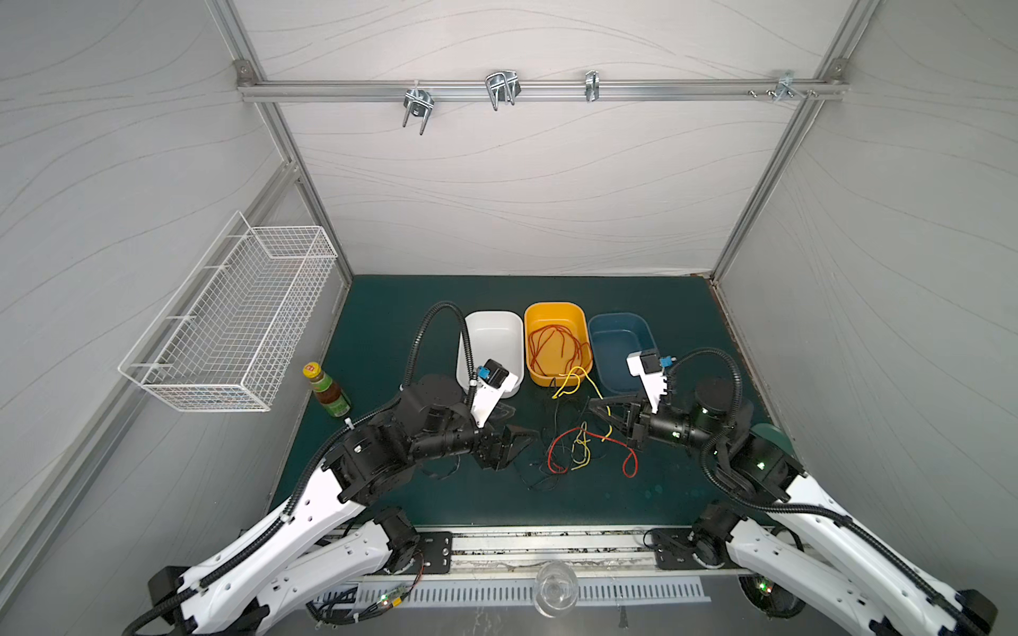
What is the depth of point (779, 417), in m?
0.99
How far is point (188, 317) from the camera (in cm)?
61.7
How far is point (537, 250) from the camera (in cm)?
116.4
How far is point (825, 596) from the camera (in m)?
0.52
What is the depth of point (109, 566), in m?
0.54
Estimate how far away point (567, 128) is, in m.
0.90
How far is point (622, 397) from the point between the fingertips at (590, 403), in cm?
5.7
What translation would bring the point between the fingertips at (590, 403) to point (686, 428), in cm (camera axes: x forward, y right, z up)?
-8.5, 12.7, -1.7
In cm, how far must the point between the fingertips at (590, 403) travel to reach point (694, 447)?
16.9
